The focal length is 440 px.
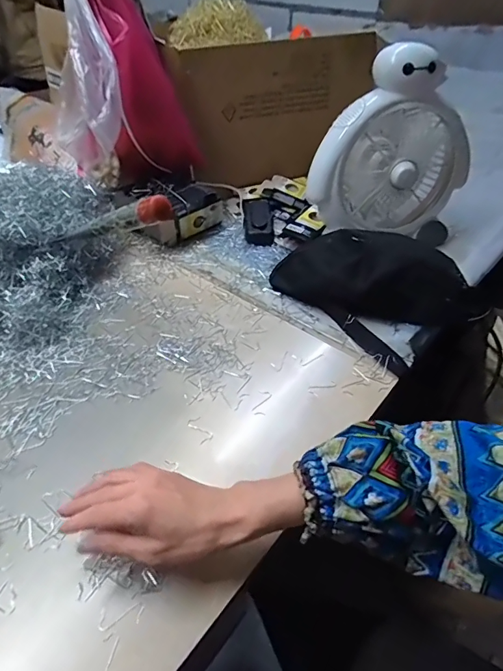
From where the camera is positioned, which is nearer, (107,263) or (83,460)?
(83,460)

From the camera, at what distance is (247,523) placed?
0.346 metres

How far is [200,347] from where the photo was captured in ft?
1.873

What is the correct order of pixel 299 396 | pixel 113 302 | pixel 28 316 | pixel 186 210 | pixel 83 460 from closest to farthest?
1. pixel 83 460
2. pixel 299 396
3. pixel 28 316
4. pixel 113 302
5. pixel 186 210

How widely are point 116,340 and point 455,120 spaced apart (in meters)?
0.570

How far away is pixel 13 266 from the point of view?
577 mm

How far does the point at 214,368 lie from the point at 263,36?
0.936 metres

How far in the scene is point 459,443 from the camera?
348 mm

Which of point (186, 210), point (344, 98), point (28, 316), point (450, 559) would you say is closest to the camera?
point (450, 559)

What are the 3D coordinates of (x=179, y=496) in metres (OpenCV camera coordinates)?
(-0.058, 0.129, 0.348)

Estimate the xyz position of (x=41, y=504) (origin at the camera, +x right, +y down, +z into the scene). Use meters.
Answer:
(-0.206, 0.166, 0.426)

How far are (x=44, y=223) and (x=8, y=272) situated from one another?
80 millimetres

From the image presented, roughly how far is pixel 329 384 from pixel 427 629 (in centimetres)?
34.1

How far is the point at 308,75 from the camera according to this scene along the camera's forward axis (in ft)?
2.489

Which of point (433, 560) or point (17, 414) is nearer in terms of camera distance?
point (433, 560)

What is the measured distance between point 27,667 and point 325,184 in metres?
0.640

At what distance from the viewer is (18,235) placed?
22.32 inches

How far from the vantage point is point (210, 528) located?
34.0cm

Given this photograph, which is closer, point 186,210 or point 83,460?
point 83,460

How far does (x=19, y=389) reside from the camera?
1.737 ft

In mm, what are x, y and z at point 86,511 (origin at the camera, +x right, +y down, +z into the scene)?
(-134, 143, 353)

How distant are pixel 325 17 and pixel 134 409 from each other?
1.528 meters

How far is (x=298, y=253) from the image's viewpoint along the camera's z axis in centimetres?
59.7
